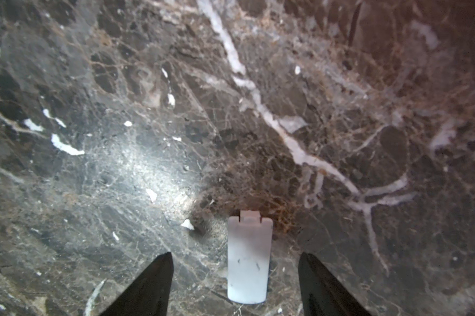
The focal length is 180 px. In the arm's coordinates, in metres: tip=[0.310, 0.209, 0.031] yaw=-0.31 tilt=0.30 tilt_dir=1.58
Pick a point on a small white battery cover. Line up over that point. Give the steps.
Small white battery cover: at (249, 229)
Going straight down, the gripper lands at: (233, 251)
Offset right in the picture ~ 0.009 m
Offset up in the picture ~ 0.015 m
Picture right, in the arm's axes = (cos(yaw), sin(yaw)) = (cos(-0.31), sin(-0.31)) = (0.952, -0.305)
Picture up, in the arm's axes = (-sin(yaw), cos(yaw)) = (0.305, 0.952)
Move = offset right * picture right + offset up * picture up = 0.009 * (0.952, -0.305) + 0.015 * (0.305, 0.952) = (0.013, 0.012) m
Goal = tip + move = (0.310, 0.209) + (0.013, 0.012) = (0.323, 0.221) m
Length of the move = sqrt(0.013**2 + 0.012**2) = 0.018 m
Already lined up (within 0.02 m)? 0.018 < 0.02, so yes
